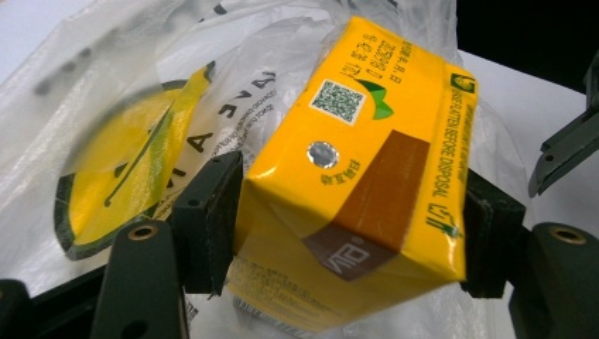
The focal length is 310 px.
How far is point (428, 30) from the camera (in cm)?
19.1
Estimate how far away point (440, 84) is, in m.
0.076
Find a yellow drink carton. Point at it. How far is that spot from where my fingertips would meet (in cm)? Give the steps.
Where the fingertips would meet: pixel (326, 175), depth ≈ 11.2 cm
Yellow drink carton: pixel (351, 233), depth ≈ 4.9 cm
Forward = object depth - fingertip depth = 4.9 - 11.2 = -6.3 cm
Right of the fingertips ≈ -0.2 cm
Down from the fingertips ≈ 0.8 cm
Distance = √(forward² + right² + down²) = √((-6.3)² + (-0.2)² + 0.8²) = 6.4 cm
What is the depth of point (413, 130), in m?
0.062
